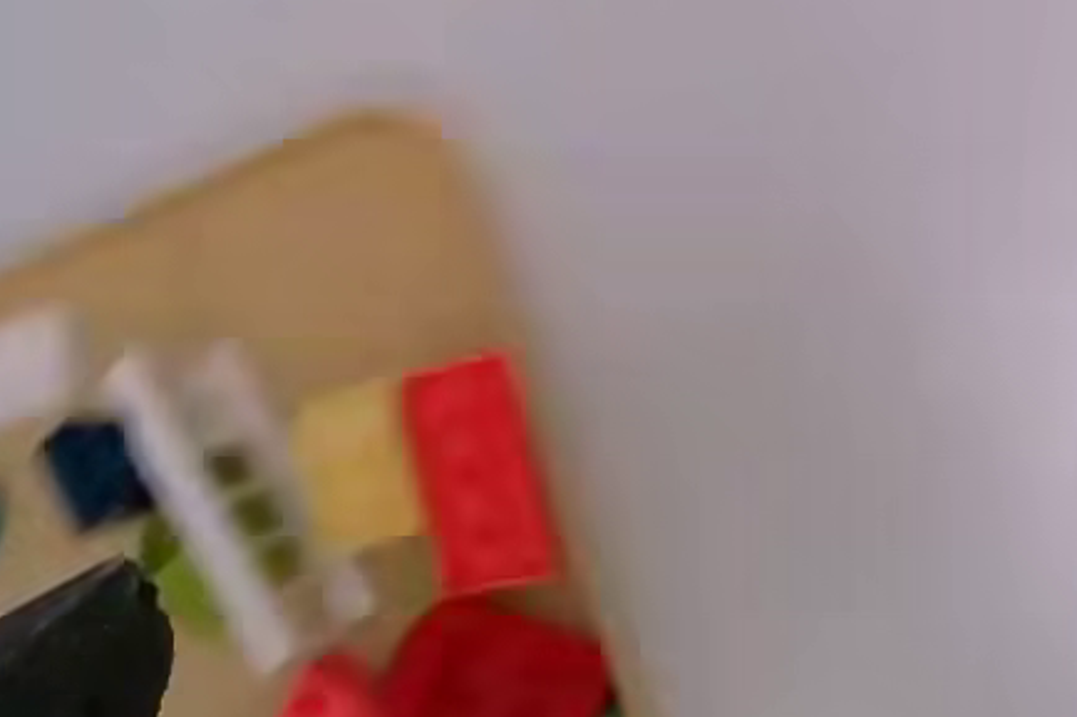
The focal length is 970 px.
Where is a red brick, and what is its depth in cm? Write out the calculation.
Location: (480, 467)
Opposite edges: (452, 362), (507, 586)
Apparent size = √((507 - 452)² + (586 - 362)²) = 231 px
True size ≈ 6.4 cm
Distance = focal length · true size / apparent size = 970 · 6.4 / 231 = 26.9 cm
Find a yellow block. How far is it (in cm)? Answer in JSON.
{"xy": [358, 462], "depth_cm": 27.5}
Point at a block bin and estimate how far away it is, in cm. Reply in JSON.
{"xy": [366, 246], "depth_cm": 30.1}
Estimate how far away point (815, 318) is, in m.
0.267
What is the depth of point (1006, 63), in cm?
26.0
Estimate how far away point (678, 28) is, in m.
0.283
